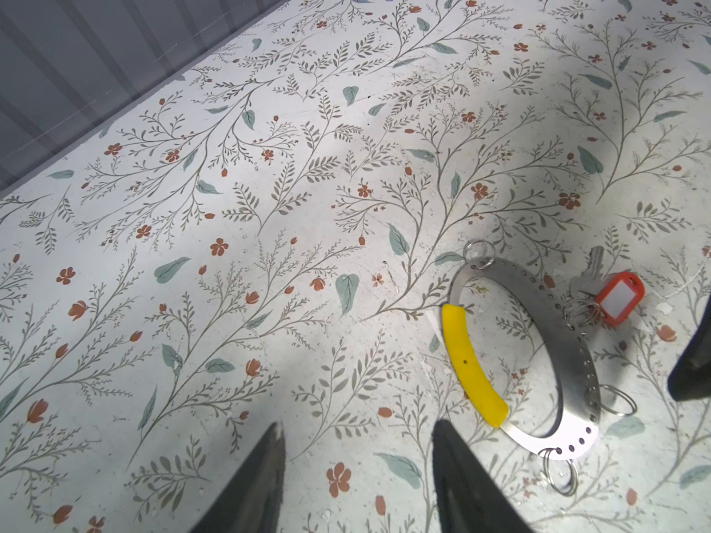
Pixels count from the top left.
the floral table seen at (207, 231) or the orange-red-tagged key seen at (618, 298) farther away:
the floral table
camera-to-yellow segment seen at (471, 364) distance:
0.21 m
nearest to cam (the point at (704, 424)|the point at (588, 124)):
the point at (704, 424)
